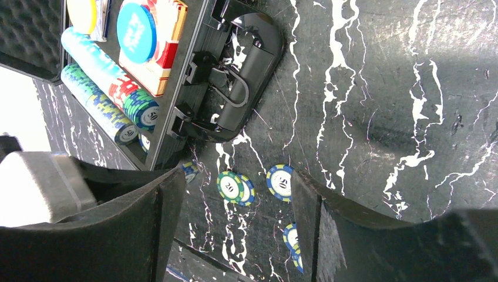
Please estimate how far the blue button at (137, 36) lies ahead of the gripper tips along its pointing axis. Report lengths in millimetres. 129 mm
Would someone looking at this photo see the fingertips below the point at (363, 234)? no
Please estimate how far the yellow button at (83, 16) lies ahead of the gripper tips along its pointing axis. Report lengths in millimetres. 187 mm
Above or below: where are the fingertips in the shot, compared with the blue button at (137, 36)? below
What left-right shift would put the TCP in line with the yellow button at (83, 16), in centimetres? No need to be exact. 16 cm to the left
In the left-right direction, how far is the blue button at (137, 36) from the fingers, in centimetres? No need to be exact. 9 cm to the left
